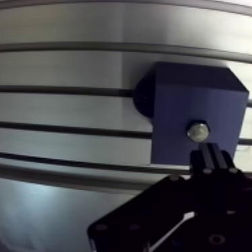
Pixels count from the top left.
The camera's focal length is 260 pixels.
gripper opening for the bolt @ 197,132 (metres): 0.016
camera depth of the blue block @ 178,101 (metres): 0.197
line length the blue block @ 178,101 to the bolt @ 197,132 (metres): 0.030
